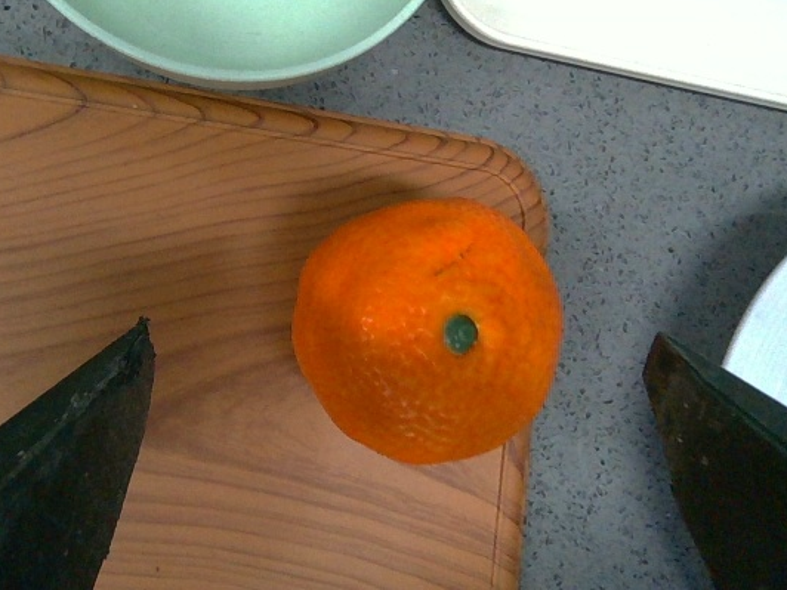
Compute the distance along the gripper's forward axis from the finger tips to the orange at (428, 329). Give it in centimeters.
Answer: Approximately 2.8 cm.
